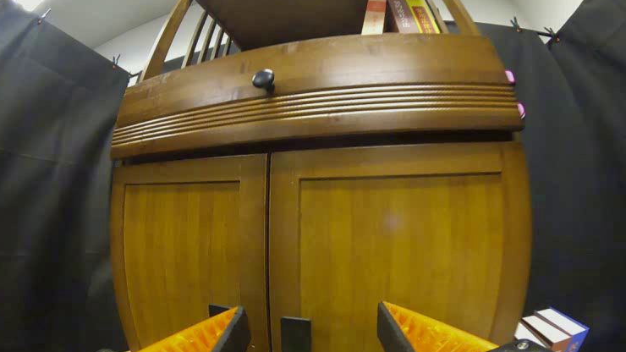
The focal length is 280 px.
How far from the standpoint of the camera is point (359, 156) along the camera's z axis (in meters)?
0.278

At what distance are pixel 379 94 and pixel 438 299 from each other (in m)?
0.255

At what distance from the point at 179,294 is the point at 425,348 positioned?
312 millimetres

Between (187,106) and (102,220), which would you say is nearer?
(187,106)

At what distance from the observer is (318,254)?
0.882 feet

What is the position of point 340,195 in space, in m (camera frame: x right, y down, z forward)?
(0.028, 0.023, 0.275)

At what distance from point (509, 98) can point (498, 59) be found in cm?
7.0

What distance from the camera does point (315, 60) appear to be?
314 millimetres

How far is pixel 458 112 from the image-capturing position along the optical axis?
25.5cm

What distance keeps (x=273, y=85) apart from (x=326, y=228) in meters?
0.202

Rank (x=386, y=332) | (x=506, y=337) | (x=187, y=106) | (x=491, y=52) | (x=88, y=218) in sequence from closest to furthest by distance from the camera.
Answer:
(x=386, y=332) → (x=506, y=337) → (x=491, y=52) → (x=187, y=106) → (x=88, y=218)

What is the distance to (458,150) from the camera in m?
0.254

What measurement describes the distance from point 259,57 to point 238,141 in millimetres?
143

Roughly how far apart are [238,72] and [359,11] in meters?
0.572

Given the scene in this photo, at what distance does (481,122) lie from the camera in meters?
0.245

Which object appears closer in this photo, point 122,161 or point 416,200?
point 416,200

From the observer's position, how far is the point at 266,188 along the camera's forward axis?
0.298 m

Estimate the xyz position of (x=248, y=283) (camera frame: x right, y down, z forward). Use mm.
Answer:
(-72, 137, 278)

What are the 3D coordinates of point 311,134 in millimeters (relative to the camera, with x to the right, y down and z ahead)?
(-1, -51, 288)

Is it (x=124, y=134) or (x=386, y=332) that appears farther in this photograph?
(x=124, y=134)

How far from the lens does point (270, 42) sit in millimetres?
864

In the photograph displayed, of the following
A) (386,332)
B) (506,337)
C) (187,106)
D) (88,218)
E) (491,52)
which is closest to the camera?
(386,332)

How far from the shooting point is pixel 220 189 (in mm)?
310
